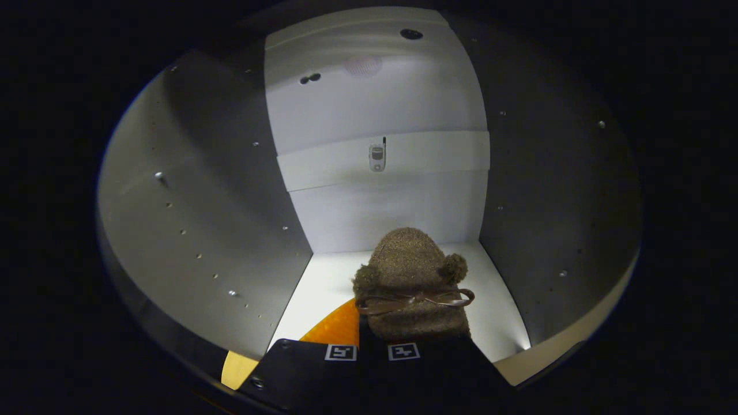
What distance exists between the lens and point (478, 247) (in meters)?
0.32

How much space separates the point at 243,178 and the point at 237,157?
3.6 cm

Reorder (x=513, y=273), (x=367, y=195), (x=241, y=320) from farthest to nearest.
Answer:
(x=367, y=195), (x=513, y=273), (x=241, y=320)

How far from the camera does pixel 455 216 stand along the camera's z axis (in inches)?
12.40

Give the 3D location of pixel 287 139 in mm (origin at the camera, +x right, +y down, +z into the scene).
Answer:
(-143, -145, 271)

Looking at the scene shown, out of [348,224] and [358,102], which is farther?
[348,224]

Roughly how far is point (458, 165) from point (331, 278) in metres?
0.31

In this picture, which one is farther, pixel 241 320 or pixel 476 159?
pixel 476 159

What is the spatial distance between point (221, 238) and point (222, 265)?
36mm

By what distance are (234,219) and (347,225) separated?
19.9 centimetres

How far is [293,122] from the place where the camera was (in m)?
0.26

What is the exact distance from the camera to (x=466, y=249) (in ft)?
1.06

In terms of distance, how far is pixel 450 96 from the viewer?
21.6 centimetres

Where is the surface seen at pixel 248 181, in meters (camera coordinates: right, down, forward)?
(-0.173, -0.054, 0.218)

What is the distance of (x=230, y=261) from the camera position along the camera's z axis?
170 millimetres

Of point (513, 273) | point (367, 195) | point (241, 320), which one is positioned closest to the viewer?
point (241, 320)

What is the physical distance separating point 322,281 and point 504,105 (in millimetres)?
423

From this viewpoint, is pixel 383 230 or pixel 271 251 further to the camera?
pixel 383 230

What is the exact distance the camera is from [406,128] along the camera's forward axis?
0.25 metres

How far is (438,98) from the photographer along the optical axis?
22.1cm

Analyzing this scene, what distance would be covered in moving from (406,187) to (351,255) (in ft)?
0.61

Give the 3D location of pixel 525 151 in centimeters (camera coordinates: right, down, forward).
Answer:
(17.7, -8.4, 15.4)

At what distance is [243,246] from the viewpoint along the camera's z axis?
19.7 cm
